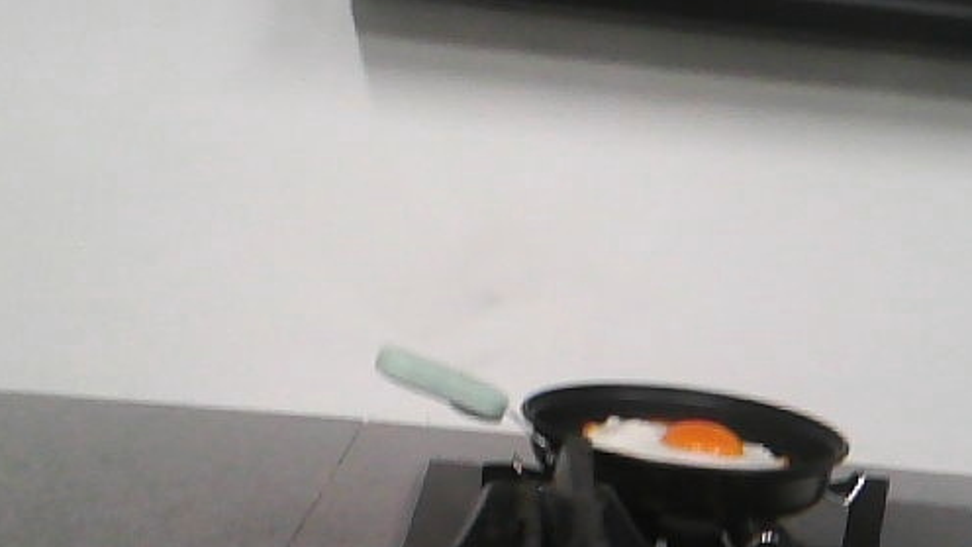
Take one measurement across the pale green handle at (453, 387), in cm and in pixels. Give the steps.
Actual size ≈ 6.2 cm
Opposite edges: (378, 354), (504, 409)
Size in pixels = √((504 - 378)² + (409 - 354)²) = 137 px
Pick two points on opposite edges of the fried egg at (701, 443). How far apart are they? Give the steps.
Actual size ≈ 10.1 cm
Opposite edges: (584, 436), (766, 447)
Size in pixels = √((766 - 584)² + (447 - 436)²) = 182 px
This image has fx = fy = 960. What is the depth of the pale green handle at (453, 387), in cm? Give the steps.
Depth = focal length · actual size / size in pixels = 960 · 6.2 / 137 = 43.4 cm
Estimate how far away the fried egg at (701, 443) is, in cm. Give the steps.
Depth = focal length · actual size / size in pixels = 960 · 10.1 / 182 = 53.3 cm
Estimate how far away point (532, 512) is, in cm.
11.7
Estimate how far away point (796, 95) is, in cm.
71.9
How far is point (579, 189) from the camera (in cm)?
72.7
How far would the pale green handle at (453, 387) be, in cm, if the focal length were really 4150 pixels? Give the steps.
Depth = focal length · actual size / size in pixels = 4150 · 6.2 / 137 = 187.8 cm
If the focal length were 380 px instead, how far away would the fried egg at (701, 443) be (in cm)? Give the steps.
Depth = focal length · actual size / size in pixels = 380 · 10.1 / 182 = 21.1 cm
